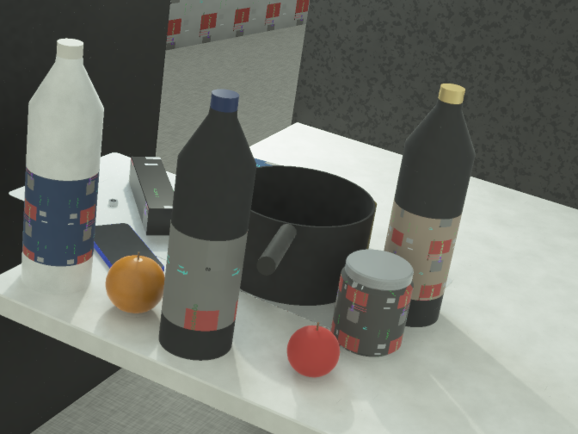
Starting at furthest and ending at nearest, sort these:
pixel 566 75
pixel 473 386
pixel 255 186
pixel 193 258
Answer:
pixel 566 75, pixel 255 186, pixel 473 386, pixel 193 258

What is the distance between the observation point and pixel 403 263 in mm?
1314

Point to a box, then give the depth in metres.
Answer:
(151, 194), 1.555 metres

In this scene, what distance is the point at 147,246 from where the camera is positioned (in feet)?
4.852

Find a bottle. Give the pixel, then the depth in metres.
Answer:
[432, 201], 1.322 metres

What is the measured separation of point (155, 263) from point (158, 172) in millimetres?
335

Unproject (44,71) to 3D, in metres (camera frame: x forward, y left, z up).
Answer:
(1.844, 0.417, 0.249)

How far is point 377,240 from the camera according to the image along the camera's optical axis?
1623mm

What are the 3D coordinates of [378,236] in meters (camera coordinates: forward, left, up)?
(1.638, -0.135, -0.029)

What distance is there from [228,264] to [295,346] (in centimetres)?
12.2

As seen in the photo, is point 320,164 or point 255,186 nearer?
point 255,186

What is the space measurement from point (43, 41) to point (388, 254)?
2.621ft

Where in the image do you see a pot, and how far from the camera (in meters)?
(309, 244), 1.367 meters

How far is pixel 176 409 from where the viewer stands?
90.91 inches

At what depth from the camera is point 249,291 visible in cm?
141.4

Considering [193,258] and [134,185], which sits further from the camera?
[134,185]

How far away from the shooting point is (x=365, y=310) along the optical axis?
1282 mm

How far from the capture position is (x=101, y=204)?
160.0 centimetres

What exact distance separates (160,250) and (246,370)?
30.6 cm

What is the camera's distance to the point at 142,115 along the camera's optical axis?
2170 millimetres
